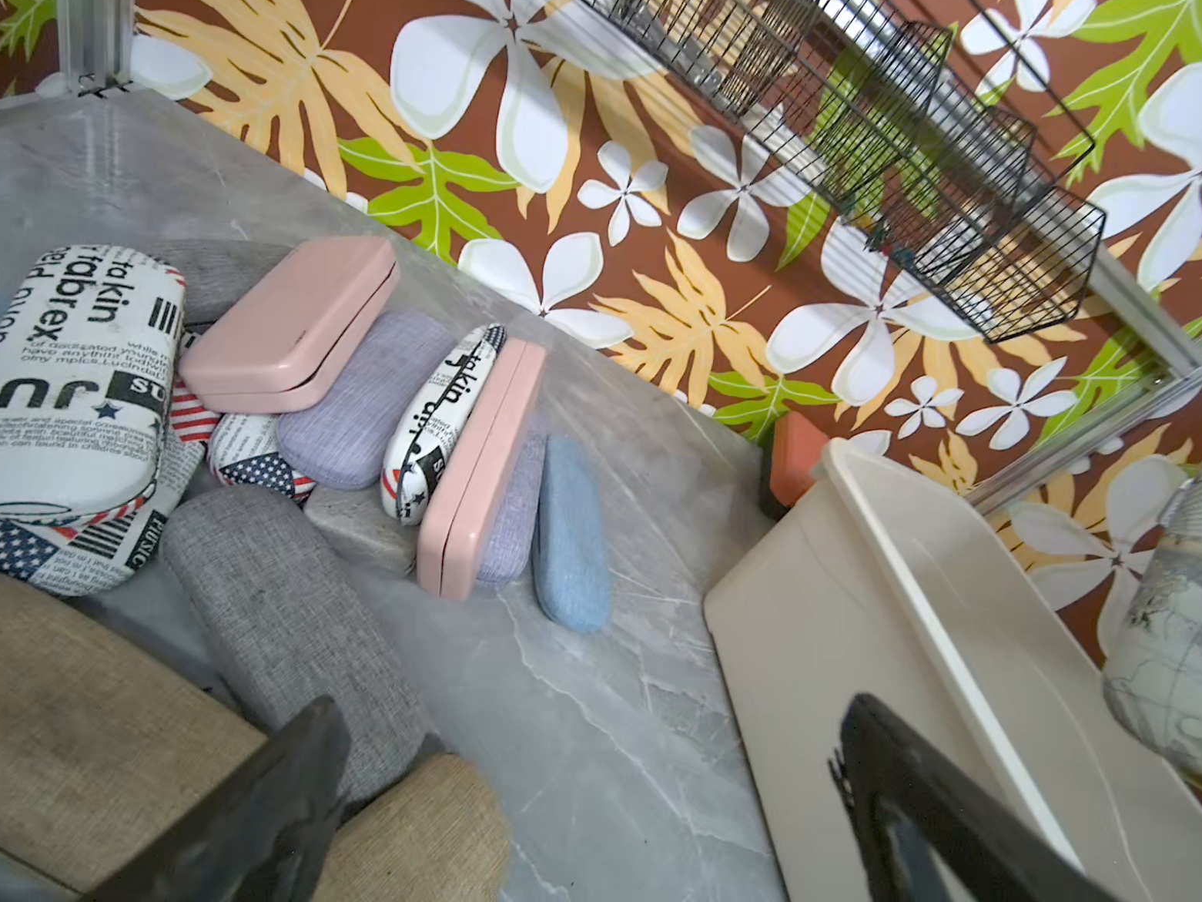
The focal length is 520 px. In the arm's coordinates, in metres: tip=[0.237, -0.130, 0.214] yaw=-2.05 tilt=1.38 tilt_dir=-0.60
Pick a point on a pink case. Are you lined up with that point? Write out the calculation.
Pink case: pixel (269, 357)
Spot straight below the gripper: below the picture
Offset right in the picture ≈ -0.118 m
Offset up in the picture ≈ 0.190 m
Picture right, in the arm's axes = (cos(yaw), sin(yaw)) = (cos(-2.05), sin(-2.05)) = (-0.461, -0.887)
Picture up, in the arm's axes = (-sin(yaw), cos(yaw)) = (0.887, -0.461)
Move = offset right × picture right + offset up × picture up = -0.118 × (-0.461, -0.887) + 0.190 × (0.887, -0.461) = (0.223, 0.017) m
Goal = tip + move = (0.237, -0.130) + (0.223, 0.017) = (0.460, -0.113) m
Distance to move = √(0.223² + 0.017²) = 0.224 m
Lined up (within 0.02 m)? 0.224 ≥ 0.02, so no
